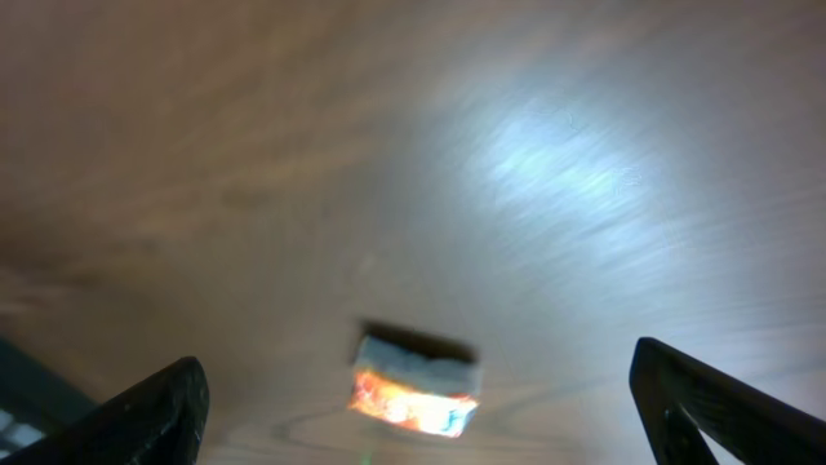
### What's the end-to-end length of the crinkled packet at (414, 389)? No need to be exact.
71 mm

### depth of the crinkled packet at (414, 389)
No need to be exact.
228 mm

